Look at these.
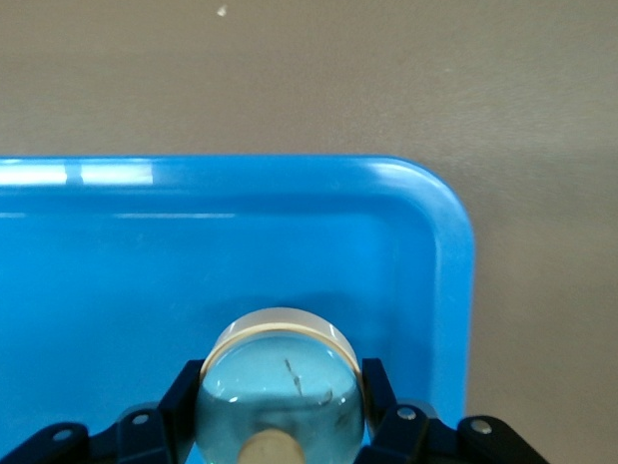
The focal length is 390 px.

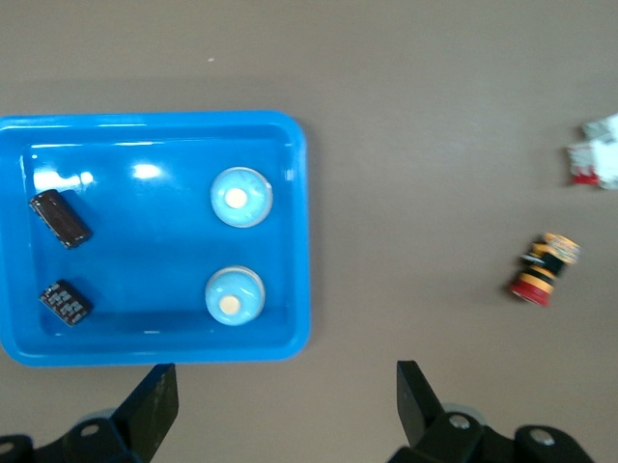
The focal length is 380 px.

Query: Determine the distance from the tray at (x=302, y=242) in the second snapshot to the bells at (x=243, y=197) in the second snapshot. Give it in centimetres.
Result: About 7.6 centimetres apart.
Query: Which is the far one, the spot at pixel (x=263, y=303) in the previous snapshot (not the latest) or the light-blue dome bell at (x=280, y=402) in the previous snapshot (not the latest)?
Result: It's the spot at pixel (x=263, y=303) in the previous snapshot (not the latest).
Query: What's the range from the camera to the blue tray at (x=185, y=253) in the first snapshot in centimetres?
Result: Estimated at 17.4 centimetres.
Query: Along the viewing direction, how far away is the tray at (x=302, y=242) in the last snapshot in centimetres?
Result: I'd say 39.1 centimetres.
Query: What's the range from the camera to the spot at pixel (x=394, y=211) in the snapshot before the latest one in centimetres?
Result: The camera is 15.4 centimetres from the spot at pixel (x=394, y=211) in the snapshot before the latest one.
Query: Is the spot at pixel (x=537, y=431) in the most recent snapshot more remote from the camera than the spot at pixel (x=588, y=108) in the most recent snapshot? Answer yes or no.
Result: No
